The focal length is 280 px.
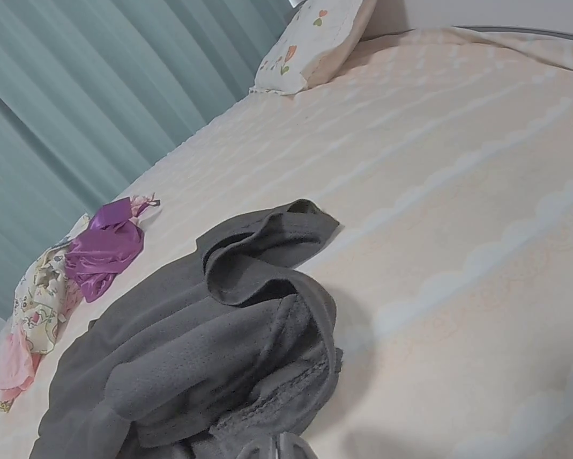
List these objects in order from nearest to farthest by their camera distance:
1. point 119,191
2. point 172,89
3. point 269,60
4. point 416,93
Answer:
point 416,93 < point 269,60 < point 172,89 < point 119,191

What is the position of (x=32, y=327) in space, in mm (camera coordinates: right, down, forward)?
(-452, 149, 357)

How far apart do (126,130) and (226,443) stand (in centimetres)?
172.2

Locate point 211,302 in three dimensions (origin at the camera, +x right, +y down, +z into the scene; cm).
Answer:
(-4.5, 4.3, 15.9)

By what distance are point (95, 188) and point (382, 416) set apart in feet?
6.264

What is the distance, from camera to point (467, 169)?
0.192 m

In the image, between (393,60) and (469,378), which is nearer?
(469,378)

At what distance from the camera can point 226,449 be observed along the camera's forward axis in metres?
0.101

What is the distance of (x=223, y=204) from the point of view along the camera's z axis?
0.366 meters

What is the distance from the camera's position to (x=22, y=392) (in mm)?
306

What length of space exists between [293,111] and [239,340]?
20.27 inches

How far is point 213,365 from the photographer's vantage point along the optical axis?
0.103m

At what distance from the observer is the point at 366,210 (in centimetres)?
21.2

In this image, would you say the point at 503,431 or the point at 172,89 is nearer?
the point at 503,431

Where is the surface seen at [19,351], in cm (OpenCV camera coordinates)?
(-47.6, 18.7, 33.0)

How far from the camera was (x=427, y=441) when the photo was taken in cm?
8.1

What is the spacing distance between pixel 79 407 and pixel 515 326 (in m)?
0.294

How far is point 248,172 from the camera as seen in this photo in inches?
16.15

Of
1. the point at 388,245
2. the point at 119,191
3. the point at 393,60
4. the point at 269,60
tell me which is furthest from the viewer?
the point at 119,191

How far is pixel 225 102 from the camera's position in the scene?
1501 millimetres

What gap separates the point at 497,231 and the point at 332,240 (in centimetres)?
10.9

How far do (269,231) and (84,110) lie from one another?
66.67 inches

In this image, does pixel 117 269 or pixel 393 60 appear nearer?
pixel 117 269
